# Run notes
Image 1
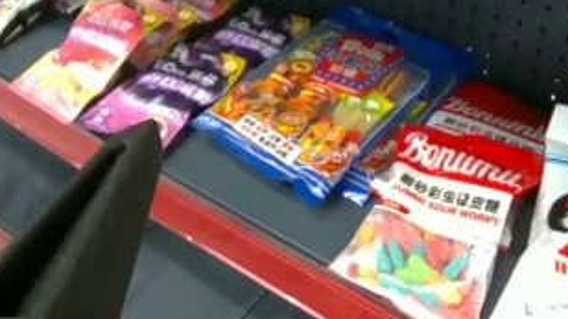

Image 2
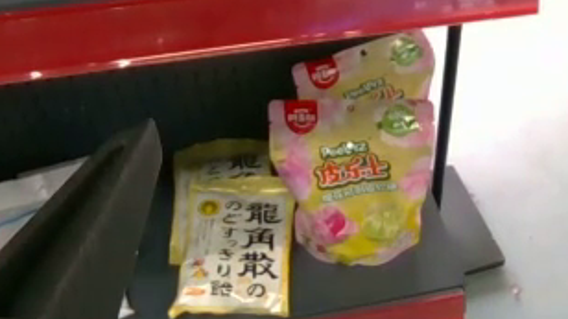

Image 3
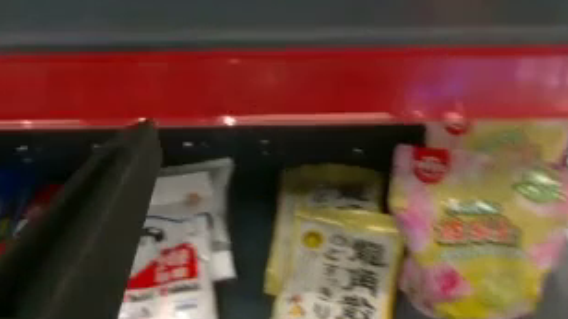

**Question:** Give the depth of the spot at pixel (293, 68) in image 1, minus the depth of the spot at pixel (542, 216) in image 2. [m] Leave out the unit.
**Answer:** -0.754

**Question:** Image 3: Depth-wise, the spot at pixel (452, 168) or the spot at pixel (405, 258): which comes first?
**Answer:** spot at pixel (452, 168)

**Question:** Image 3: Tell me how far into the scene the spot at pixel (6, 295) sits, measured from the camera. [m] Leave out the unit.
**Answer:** 0.086

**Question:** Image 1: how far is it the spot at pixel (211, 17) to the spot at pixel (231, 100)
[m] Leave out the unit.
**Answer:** 0.197

